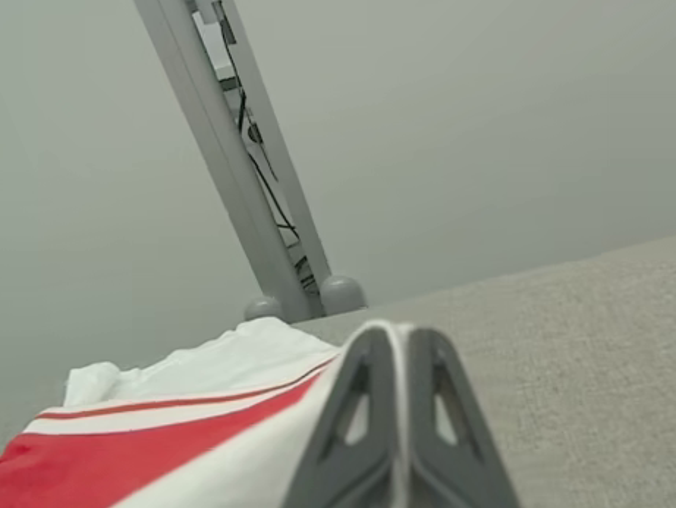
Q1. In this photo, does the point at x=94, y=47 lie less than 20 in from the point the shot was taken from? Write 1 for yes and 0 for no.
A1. 0

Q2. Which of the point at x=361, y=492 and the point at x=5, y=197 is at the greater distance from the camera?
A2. The point at x=5, y=197

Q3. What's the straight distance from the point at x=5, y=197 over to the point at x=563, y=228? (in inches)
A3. 20.0 in

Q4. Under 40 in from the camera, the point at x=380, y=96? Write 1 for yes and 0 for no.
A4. 1

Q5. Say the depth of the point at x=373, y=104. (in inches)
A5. 24.7 in

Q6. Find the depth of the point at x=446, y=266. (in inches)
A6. 26.8 in

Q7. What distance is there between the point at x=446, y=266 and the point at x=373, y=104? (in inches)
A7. 6.5 in

